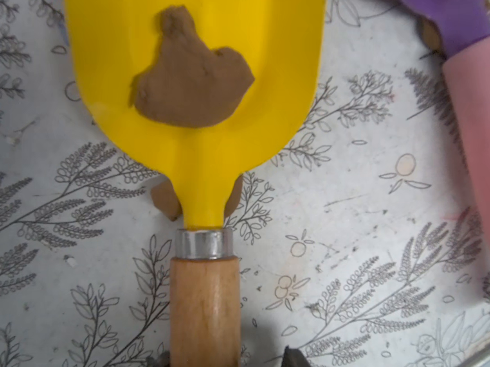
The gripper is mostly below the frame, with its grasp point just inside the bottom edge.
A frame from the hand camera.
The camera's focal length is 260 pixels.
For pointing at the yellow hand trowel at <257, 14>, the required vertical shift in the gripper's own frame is up.
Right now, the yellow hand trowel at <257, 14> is 10.9 cm from the gripper tips.
